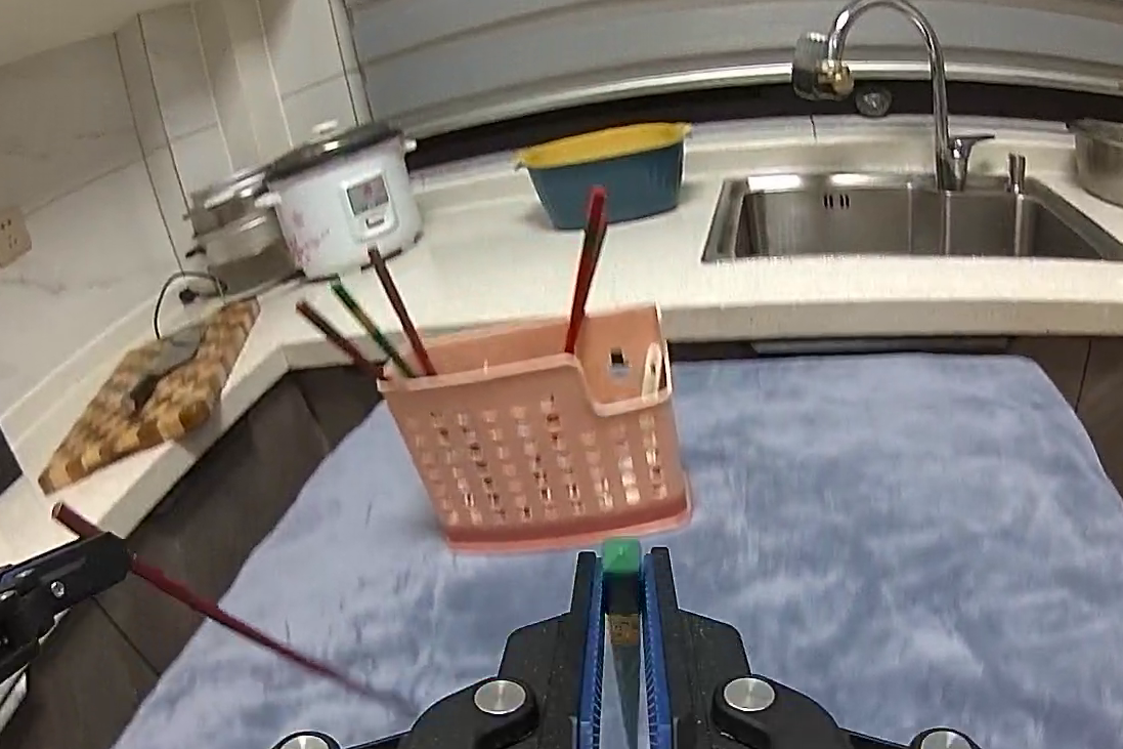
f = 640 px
The pink perforated utensil holder seen at x=532, y=446 needs to end up where the bright red chopstick seen at x=396, y=701 is; how far left/right, up/down and forward/back should it go by the camera's axes?
[A] right by 0.081 m, up by 0.156 m, back by 0.063 m
[B] right by 0.081 m, down by 0.156 m, back by 0.063 m
[C] left by 0.081 m, down by 0.156 m, back by 0.063 m
[D] left by 0.081 m, up by 0.156 m, back by 0.063 m
=> C
Choose right or left: where is the bright red chopstick seen at x=396, y=701 relative to the blue cloth seen at x=914, y=539 in the photo?
[A] right
[B] left
=> B
Estimate the width of the pink perforated utensil holder seen at x=532, y=446: is it above 0.094 m?
[A] Yes
[B] No
=> A
Moving the blue cloth seen at x=914, y=539 horizontally to reach the dark red chopstick seen at x=572, y=331: right or left?
[A] left
[B] right
=> A
Which direction on screen, down or up, brings the blue cloth seen at x=914, y=539 to the dark red chopstick seen at x=572, y=331?
[A] down
[B] up
=> B
